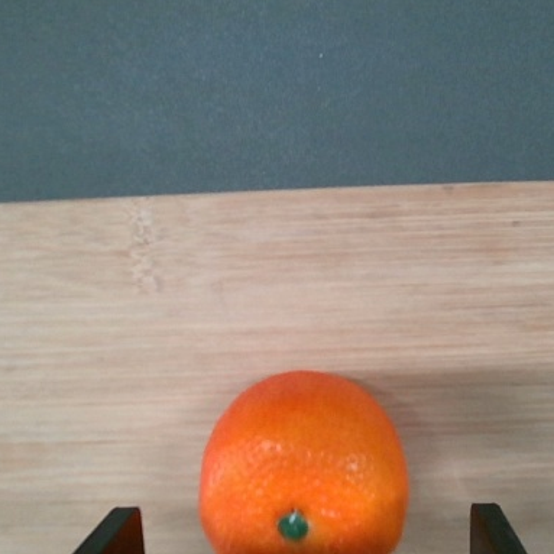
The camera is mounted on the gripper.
<question>how do i move the hand so it points straight at the orange, left/right and up/down
[millimeters]</question>
<answer>1 millimetre to the left and 18 millimetres up.</answer>
<question>Need depth of the orange from the camera.
A) 75 millimetres
B) 344 millimetres
C) 735 millimetres
D) 161 millimetres</question>
<answer>D) 161 millimetres</answer>
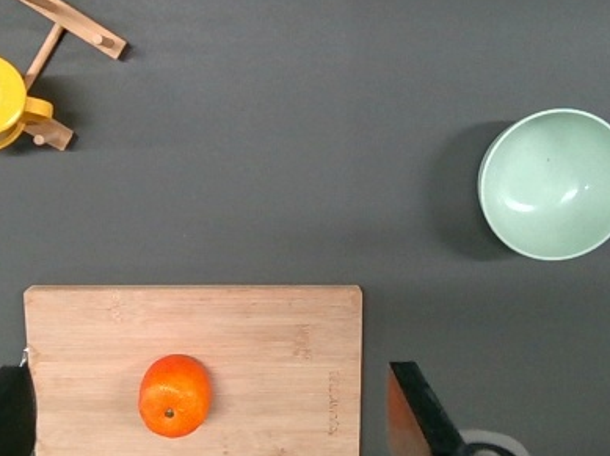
<question>Need depth of the orange from the camera.
A) 552 millimetres
B) 313 millimetres</question>
<answer>A) 552 millimetres</answer>
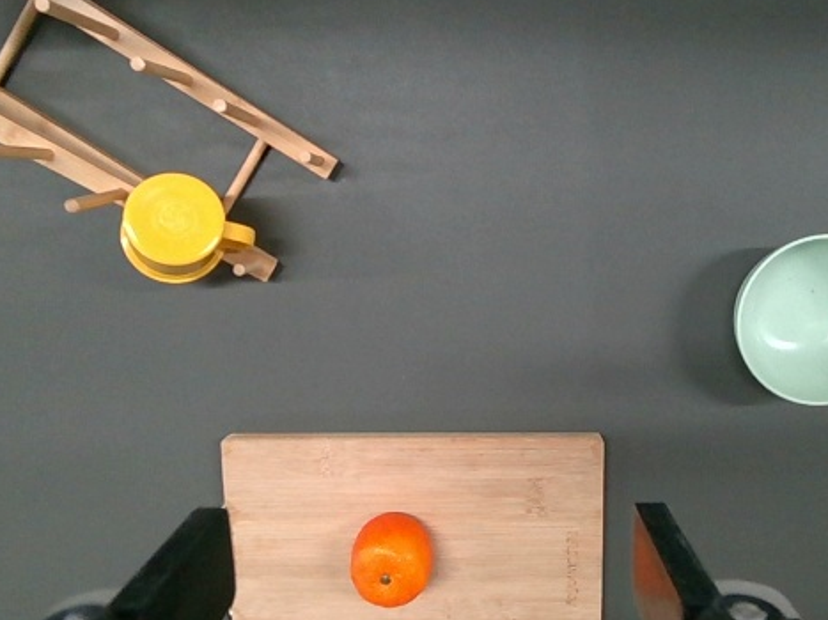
<question>Need depth of the orange from the camera.
A) 923 millimetres
B) 551 millimetres</question>
<answer>B) 551 millimetres</answer>
